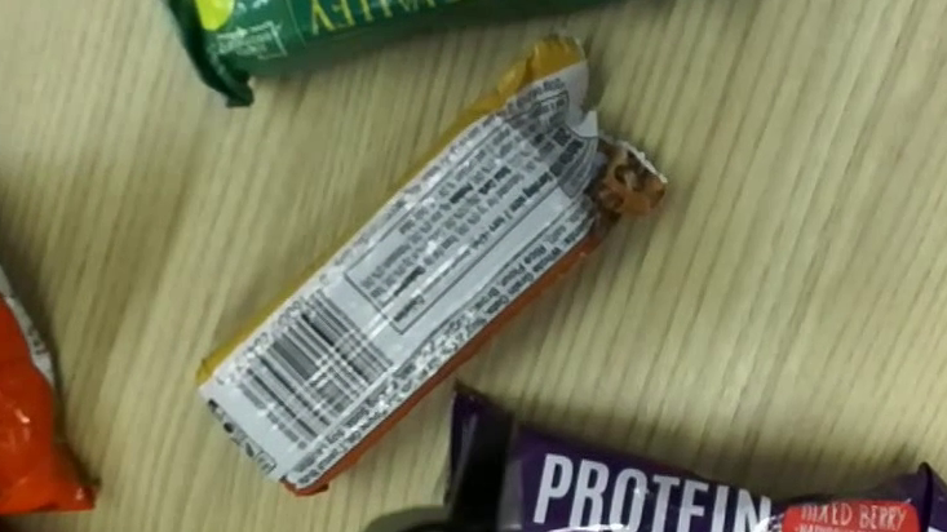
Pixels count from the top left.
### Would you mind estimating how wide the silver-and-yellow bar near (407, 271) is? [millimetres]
Looks like 38 millimetres.

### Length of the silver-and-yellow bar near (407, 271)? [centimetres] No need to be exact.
12 centimetres.

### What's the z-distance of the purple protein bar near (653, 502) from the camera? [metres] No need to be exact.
Around 0.22 metres.

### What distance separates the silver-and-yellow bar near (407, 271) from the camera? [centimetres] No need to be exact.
I'd say 21 centimetres.

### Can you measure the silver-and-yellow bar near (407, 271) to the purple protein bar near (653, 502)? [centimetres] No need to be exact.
That's roughly 8 centimetres.

